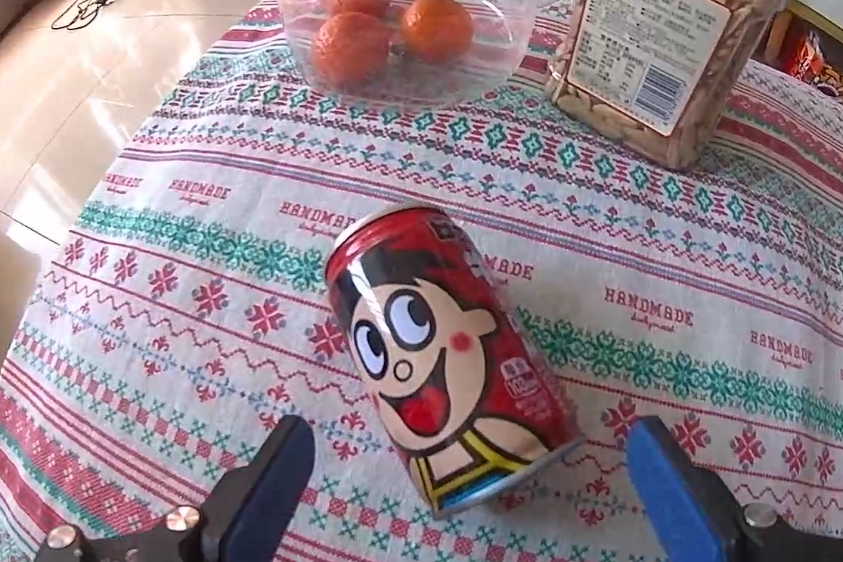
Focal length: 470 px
A grasp on the red cartoon-face can requires a jaw opening of about 44 millimetres.
A straight line from the red cartoon-face can at x=448, y=355 to the patterned tablecloth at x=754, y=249 would be 166 millimetres long.
